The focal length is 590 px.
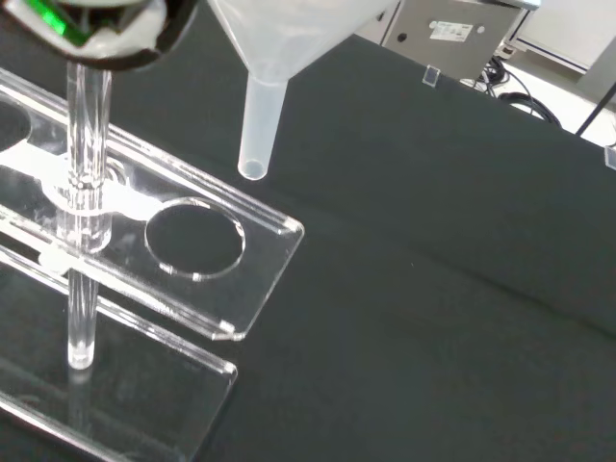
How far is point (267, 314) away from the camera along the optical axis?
483mm

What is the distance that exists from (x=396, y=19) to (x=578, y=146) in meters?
1.106

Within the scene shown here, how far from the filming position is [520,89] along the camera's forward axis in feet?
7.513

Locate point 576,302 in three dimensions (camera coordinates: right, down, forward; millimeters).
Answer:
(271, 72, 607)

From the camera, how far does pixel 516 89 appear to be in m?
2.277

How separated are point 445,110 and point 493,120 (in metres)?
0.071

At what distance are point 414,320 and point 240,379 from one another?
171 mm

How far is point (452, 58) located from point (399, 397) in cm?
168.4

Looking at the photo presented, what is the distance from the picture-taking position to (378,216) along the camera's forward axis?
598 millimetres

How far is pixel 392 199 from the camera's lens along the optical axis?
620 millimetres

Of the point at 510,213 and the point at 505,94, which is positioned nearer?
the point at 510,213

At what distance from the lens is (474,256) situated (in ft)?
1.978

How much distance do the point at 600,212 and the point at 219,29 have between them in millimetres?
512

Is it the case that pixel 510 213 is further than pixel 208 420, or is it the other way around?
pixel 510 213

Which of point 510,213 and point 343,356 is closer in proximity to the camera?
point 343,356

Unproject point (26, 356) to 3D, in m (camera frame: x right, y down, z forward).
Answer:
(-0.193, 0.085, 0.403)

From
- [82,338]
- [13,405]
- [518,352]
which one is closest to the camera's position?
[13,405]

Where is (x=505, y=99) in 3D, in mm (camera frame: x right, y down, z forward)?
(712, -485, 2164)

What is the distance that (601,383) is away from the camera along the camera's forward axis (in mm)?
548

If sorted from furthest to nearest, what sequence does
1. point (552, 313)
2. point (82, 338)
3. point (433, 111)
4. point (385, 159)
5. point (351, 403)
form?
1. point (433, 111)
2. point (385, 159)
3. point (552, 313)
4. point (351, 403)
5. point (82, 338)

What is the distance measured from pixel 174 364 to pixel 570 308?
15.66 inches

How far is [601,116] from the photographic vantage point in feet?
7.468

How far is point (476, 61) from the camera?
1.982 m
